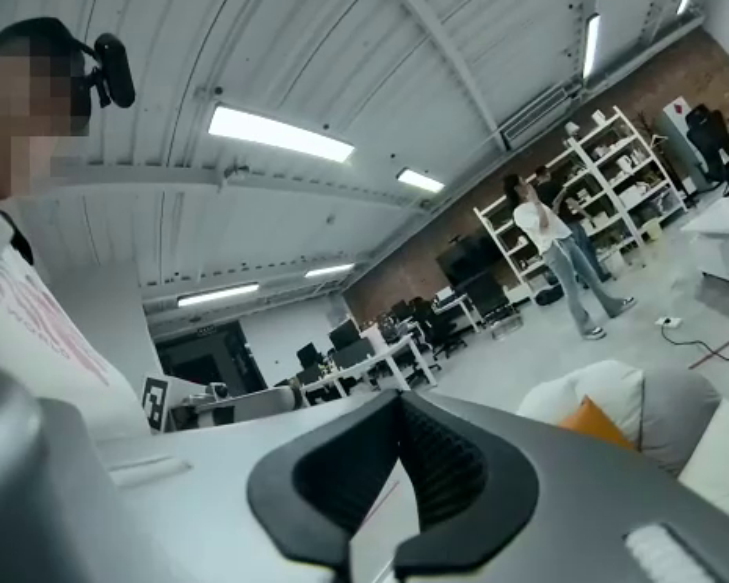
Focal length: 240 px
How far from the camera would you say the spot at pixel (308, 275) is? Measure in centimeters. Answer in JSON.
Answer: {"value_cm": 456}
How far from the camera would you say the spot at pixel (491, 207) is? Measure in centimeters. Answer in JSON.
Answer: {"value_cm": 357}
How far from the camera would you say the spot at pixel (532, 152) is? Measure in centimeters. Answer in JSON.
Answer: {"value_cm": 318}
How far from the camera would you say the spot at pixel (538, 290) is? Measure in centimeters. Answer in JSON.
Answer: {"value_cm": 345}
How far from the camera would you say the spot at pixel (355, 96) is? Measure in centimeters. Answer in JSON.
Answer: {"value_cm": 180}
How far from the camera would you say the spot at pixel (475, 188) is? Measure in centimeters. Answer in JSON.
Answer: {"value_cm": 399}
